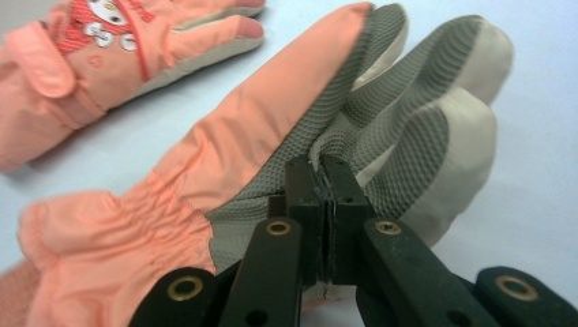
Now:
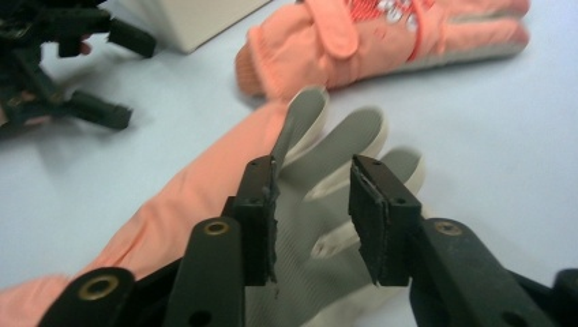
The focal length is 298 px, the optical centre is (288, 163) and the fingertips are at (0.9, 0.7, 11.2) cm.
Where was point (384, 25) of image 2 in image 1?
[98, 51]
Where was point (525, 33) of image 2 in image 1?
[251, 26]
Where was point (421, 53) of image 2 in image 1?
[153, 70]
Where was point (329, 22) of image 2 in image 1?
[33, 62]
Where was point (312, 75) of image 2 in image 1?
[37, 124]
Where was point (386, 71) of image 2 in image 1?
[131, 95]
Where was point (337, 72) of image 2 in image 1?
[68, 113]
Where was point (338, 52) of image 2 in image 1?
[53, 93]
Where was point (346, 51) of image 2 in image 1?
[63, 89]
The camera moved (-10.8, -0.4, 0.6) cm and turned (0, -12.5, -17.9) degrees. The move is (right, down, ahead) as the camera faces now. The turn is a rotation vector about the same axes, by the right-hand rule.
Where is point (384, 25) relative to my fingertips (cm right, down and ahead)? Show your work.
Same point in image 1: (98, 51)
Lens distortion: small
With the camera's turn undone = (98, 51) rotated by (0, 12.5, 17.9) degrees = (216, 22)
Parallax in x = 216 - 384 = -168 px
Pixels from centre = 216 - 288 = -72 px
Depth = (focal length * move right - pixels from centre * move ahead) / parallax = (298 * (-10.8) - (-72) * 0.6) / (-168) = (-3218.4 - (-43.2)) / (-168) = -3175.2 / (-168) = 18.9 cm
Right of the camera = (x - centre x) * depth / focal length = (384 - 288) * 18.9 / 298 = 6.1 cm
Down from the camera = (y - centre y) * depth / focal length = (25 - 163) * 18.9 / 298 = -8.8 cm
From the fingertips = (right, down, depth) - fingertips = (6.1, -8.8, 18.9) - (0.9, 0.7, 11.2) = (5.2, -9.5, 7.7) cm
Would the fingertips close on that exact spot? no
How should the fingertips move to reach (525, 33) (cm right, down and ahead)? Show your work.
Same point in image 1: (251, 26)
Lens distortion: small
With the camera's turn undone = (251, 26) rotated by (0, 12.5, 17.9) degrees = (360, 30)
Parallax in x = 360 - 525 = -165 px
Pixels from centre = 360 - 288 = 72 px
Depth = (focal length * move right - pixels from centre * move ahead) / parallax = (298 * (-10.8) - 72 * 0.6) / (-165) = (-3218.4 - 43.2) / (-165) = -3261.6 / (-165) = 19.8 cm
Right of the camera ≈ 15.9 cm
Down from the camera ≈ -8.7 cm
From the fingertips = (right, down, depth) - fingertips = (15.9, -8.7, 19.8) - (0.9, 0.7, 11.2) = (15.0, -9.4, 8.6) cm
Would the fingertips close on that exact spot? no
